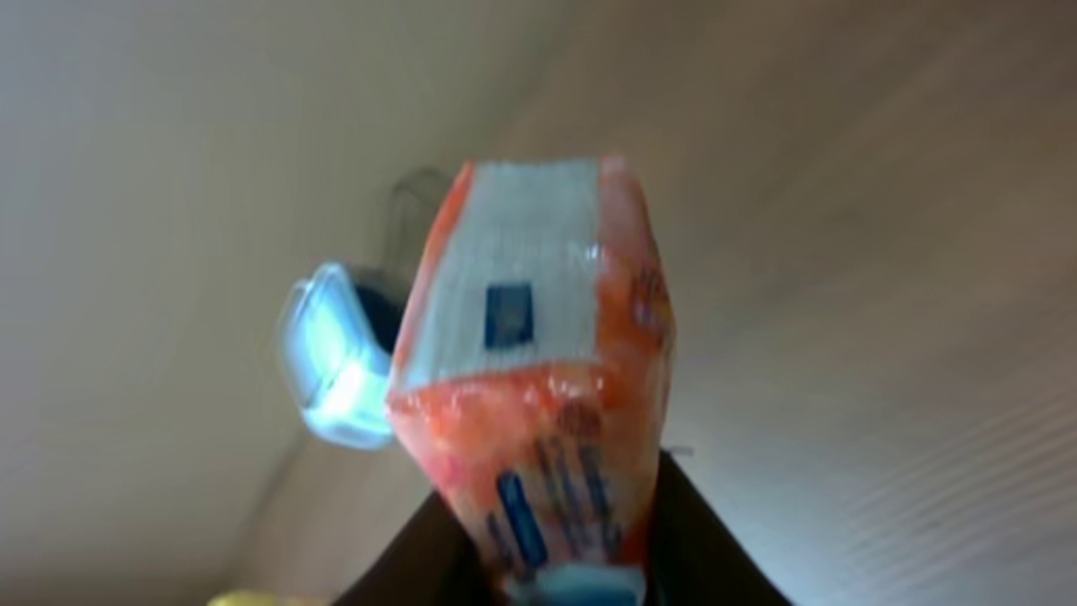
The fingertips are 146 millimeters off the tabletop.
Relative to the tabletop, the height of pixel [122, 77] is 259 millimeters.
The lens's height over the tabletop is 201 millimeters.
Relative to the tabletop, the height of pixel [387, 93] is 92 millimeters.
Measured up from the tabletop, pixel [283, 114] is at 153 millimeters.
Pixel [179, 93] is 223 millimeters above the tabletop.
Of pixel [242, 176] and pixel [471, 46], pixel [471, 46] is lower.
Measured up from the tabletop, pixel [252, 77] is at 182 millimeters.
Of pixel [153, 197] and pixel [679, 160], pixel [679, 160] is lower.
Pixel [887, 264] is 0 millimeters above the tabletop.
